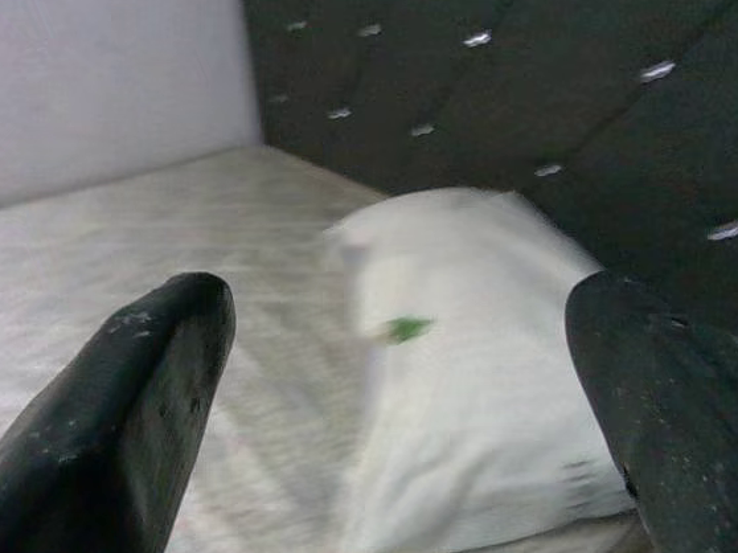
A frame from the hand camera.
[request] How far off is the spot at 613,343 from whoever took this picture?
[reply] 86 millimeters
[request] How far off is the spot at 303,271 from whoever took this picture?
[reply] 919 millimeters
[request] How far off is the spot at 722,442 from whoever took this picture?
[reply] 62 millimeters
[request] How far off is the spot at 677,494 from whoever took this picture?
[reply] 70 millimeters
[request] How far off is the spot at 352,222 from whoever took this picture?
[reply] 829 millimeters
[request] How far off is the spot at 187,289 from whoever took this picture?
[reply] 88 millimeters
